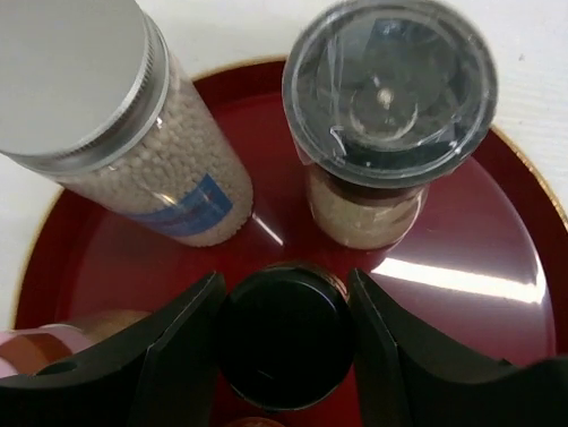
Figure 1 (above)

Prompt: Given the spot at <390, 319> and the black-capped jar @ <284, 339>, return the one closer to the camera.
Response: The spot at <390, 319>.

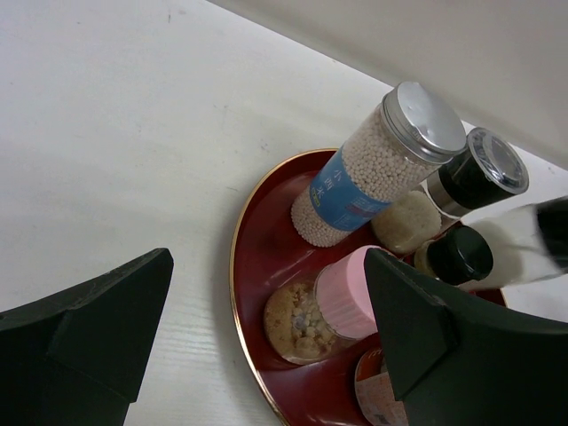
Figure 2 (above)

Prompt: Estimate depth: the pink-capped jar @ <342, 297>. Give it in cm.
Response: About 18.7 cm.

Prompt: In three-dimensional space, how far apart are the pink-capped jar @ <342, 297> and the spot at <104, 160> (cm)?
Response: About 21.7 cm.

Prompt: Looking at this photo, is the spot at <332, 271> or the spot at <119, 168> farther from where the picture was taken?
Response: The spot at <119, 168>.

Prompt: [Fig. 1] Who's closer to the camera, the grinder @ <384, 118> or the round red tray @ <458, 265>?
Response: The grinder.

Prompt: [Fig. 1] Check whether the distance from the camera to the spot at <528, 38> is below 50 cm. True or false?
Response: True.

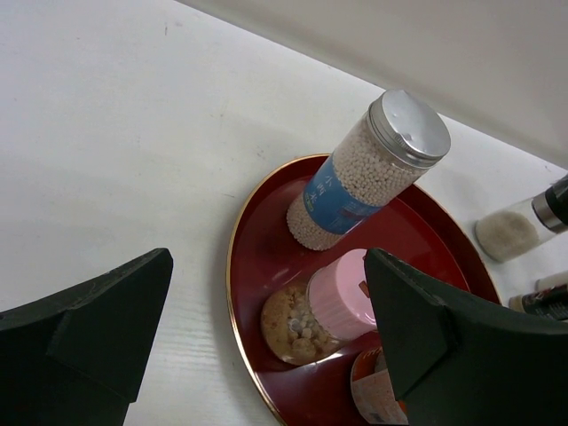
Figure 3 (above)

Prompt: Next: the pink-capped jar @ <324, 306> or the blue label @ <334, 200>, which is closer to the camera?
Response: The pink-capped jar.

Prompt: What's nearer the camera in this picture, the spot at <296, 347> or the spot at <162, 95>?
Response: The spot at <296, 347>.

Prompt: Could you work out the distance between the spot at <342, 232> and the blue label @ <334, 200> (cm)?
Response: About 4.0 cm.

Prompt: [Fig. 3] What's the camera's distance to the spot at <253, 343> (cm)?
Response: About 26.5 cm.

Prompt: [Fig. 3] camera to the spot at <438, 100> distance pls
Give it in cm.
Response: About 57.7 cm.

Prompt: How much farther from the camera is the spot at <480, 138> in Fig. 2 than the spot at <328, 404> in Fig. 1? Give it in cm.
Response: 4.0 cm.

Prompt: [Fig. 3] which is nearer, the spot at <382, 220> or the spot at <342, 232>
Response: The spot at <342, 232>.

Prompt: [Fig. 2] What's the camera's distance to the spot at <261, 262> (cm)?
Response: About 29.2 cm.

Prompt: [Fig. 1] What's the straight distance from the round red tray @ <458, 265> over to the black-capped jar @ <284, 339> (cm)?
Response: About 15.0 cm.

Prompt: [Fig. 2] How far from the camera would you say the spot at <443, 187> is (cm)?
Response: About 28.6 cm.

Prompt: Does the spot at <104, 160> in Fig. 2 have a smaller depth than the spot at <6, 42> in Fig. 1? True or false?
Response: False.

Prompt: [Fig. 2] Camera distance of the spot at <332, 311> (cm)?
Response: About 19.4 cm.

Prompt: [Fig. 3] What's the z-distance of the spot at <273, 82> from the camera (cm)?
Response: About 43.6 cm.

